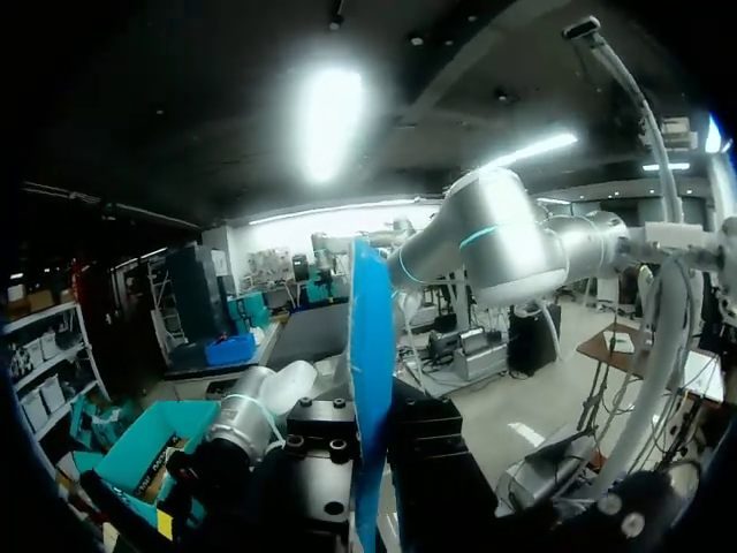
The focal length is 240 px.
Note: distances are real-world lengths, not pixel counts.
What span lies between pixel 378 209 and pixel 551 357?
417.5cm

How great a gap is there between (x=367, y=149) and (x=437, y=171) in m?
1.927

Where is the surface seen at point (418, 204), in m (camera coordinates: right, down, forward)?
(0.800, -1.792, 5.065)

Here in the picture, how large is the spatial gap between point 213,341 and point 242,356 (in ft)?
0.854

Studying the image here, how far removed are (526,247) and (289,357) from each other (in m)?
1.180

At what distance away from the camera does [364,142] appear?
9.852ft

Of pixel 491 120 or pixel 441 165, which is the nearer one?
pixel 491 120

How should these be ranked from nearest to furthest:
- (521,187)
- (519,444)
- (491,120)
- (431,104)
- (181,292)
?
(521,187)
(519,444)
(181,292)
(431,104)
(491,120)

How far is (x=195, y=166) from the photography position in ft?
7.588

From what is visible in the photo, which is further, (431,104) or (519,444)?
(431,104)

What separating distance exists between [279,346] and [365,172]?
356.2 cm

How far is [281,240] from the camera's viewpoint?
14.816ft

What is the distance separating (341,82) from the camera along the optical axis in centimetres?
123.7

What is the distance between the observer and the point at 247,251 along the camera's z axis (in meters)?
4.352

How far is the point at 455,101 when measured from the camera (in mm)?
2222

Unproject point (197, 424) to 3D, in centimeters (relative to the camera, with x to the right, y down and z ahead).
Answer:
(-45.6, 34.1, 39.7)

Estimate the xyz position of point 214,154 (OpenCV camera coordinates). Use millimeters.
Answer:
(-2177, -1717, 2263)

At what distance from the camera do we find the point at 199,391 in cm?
95.2

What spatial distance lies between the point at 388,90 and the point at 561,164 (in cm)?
408.6

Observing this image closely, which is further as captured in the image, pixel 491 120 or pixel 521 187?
pixel 491 120

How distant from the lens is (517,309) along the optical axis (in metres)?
1.756

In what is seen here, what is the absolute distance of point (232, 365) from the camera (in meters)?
1.111

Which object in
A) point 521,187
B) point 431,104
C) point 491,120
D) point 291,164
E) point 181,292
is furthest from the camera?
point 291,164
